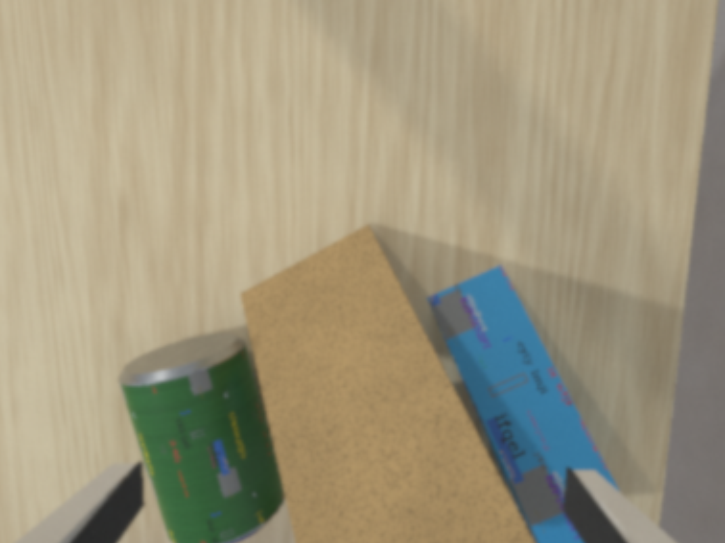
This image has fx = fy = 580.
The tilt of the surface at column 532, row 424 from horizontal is 31°.
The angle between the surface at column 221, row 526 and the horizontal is 10°.
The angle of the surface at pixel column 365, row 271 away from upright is 35°.
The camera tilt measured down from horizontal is 81°.
